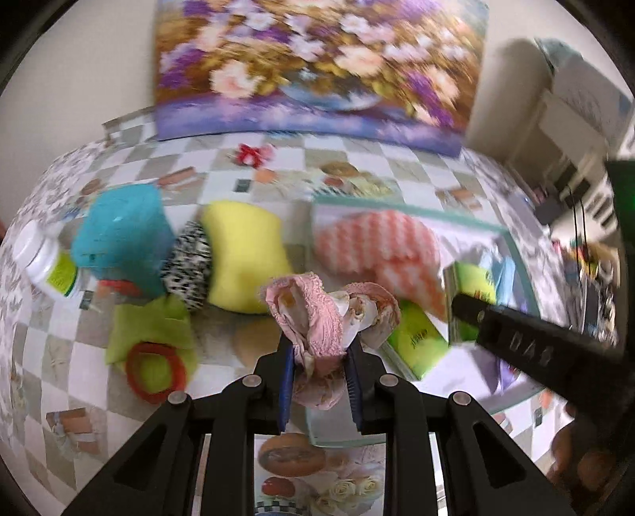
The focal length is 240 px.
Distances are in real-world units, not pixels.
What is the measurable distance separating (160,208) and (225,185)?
129 mm

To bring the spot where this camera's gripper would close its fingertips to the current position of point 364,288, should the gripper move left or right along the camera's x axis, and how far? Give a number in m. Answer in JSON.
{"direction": "right", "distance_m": 0.027}

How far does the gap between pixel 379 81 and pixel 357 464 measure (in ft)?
1.659

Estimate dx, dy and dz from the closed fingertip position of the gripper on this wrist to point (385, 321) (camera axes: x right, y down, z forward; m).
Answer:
(0.039, -0.007, 0.001)

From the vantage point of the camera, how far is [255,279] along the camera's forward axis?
0.565 ft

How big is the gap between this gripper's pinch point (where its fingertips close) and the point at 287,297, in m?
0.036

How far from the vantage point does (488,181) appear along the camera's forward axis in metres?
0.392

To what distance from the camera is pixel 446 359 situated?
0.203m

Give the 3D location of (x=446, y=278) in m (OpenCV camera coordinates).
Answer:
(0.101, 0.004, 0.170)

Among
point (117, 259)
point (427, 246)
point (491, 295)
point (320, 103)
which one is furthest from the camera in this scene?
point (320, 103)

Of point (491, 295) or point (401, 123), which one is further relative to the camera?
point (401, 123)

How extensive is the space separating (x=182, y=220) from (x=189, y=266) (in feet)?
0.335

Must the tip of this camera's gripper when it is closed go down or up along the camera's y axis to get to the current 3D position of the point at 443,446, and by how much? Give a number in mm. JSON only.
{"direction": "down", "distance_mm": 20}

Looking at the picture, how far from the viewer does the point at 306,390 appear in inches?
4.19

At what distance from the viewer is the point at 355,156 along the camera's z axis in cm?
34.6

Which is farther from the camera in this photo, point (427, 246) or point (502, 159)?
point (502, 159)

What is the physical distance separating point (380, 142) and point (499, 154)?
410mm

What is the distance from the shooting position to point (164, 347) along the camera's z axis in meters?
0.167

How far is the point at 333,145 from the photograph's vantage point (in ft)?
1.169

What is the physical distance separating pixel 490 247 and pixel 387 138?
25.8cm

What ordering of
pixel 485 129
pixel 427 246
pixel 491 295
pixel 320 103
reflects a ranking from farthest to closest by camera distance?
pixel 485 129 → pixel 320 103 → pixel 427 246 → pixel 491 295

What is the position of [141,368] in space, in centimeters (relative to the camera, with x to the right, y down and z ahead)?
(-15.4, 8.4, 16.0)

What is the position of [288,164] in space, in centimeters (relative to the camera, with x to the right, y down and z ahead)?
(-3.9, -15.1, 31.6)

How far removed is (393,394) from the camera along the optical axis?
0.225 feet

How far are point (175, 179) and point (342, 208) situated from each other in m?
0.238

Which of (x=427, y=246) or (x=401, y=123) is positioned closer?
(x=427, y=246)

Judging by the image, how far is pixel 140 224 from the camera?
0.144m
